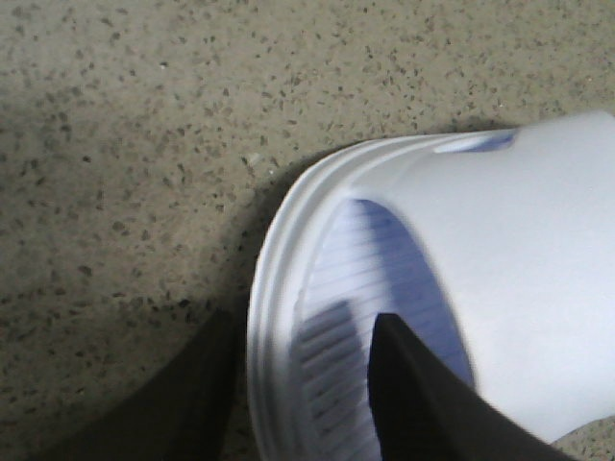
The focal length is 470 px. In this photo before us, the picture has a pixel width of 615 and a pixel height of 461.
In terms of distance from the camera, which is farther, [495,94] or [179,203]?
[495,94]

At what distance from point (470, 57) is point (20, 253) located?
0.588 ft

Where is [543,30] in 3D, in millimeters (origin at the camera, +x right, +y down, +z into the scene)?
(113, -87, 230)

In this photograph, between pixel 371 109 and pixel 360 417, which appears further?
pixel 371 109

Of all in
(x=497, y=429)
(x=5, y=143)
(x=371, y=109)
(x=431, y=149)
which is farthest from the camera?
(x=371, y=109)

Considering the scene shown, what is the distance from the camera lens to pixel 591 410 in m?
0.130

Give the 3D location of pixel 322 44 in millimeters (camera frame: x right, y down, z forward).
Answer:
(5, -58, 166)

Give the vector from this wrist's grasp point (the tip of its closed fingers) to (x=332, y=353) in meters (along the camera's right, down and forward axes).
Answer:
(0.007, 0.004, 0.006)

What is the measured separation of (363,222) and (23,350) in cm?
8.9

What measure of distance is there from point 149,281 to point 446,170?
0.284 feet

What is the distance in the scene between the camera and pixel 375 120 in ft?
0.562

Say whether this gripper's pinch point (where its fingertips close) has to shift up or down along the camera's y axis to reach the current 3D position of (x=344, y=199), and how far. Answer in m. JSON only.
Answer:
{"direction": "up", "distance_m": 0.036}

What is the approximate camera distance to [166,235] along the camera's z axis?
0.425ft

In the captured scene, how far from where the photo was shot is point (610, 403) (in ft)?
0.435

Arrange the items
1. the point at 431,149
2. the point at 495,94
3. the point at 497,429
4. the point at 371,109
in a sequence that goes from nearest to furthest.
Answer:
the point at 497,429
the point at 431,149
the point at 371,109
the point at 495,94

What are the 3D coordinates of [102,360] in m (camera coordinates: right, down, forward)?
(-0.050, 0.037, 0.117)

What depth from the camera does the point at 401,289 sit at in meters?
0.133

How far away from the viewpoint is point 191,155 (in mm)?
137

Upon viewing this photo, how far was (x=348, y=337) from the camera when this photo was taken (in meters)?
0.126

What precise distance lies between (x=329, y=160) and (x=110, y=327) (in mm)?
75

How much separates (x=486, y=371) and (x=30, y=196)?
0.118 metres

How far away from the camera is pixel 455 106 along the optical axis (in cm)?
19.2

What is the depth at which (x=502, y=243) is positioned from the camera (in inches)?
4.84

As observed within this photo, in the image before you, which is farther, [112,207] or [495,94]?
[495,94]

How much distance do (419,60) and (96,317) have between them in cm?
14.6

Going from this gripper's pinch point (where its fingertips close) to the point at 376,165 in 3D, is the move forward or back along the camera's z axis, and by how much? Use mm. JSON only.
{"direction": "forward", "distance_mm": 21}

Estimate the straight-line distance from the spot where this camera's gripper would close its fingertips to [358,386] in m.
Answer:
0.021
